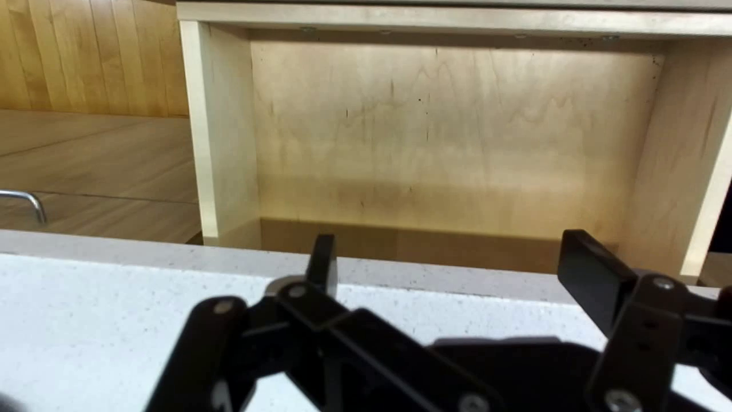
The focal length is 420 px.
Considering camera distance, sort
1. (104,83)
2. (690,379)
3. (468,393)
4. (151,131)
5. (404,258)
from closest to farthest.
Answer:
1. (468,393)
2. (690,379)
3. (404,258)
4. (151,131)
5. (104,83)

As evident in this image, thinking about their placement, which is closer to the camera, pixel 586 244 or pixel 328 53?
pixel 586 244

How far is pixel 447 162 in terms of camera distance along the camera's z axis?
1.257ft

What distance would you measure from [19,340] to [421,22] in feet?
1.17

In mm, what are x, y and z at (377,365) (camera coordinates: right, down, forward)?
(2, 31, 83)

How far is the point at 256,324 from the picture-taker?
0.11 meters

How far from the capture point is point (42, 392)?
315 millimetres

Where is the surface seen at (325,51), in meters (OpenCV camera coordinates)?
(-0.037, -0.134, 0.364)

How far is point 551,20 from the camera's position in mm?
259

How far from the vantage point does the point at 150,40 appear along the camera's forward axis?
107.2 cm

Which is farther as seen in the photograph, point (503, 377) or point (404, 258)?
point (404, 258)

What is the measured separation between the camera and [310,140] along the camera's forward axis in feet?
1.28

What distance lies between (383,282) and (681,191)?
0.22m

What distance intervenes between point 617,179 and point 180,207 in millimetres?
430

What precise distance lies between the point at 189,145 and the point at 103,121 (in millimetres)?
342

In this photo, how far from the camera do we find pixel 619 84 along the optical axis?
34.4 centimetres

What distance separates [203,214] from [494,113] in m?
0.26

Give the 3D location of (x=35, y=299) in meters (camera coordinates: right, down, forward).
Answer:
(-0.228, 0.064, 0.288)

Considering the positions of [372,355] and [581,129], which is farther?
[581,129]

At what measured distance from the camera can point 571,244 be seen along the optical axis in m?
0.15

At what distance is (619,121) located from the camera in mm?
352

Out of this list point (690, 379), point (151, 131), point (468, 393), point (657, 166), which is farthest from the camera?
point (151, 131)

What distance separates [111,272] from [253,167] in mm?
153
